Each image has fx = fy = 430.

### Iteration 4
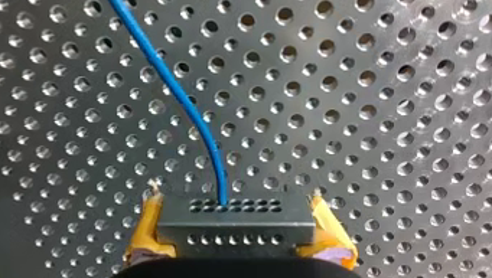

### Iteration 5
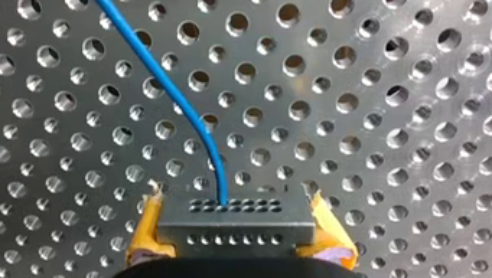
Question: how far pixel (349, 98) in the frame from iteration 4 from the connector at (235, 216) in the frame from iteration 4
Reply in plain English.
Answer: Approximately 149 millimeters.

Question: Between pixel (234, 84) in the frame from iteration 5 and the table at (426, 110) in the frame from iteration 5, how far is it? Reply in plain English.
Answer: Around 83 millimeters.

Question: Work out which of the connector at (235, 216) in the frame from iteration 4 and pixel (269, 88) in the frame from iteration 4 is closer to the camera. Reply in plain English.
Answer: Looks like the connector at (235, 216) in the frame from iteration 4.

